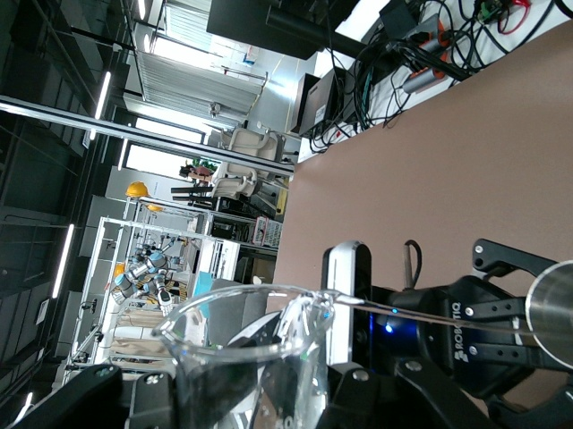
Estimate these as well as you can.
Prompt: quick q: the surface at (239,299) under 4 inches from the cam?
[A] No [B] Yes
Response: [A] No

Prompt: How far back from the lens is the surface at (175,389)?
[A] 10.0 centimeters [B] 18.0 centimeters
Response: [A] 10.0 centimeters

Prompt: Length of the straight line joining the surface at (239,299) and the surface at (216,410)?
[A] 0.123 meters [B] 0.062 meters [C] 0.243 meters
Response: [B] 0.062 meters

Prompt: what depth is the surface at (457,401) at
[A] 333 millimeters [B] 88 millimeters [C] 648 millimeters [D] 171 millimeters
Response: [B] 88 millimeters

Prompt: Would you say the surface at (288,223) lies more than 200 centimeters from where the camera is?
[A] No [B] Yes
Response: [A] No

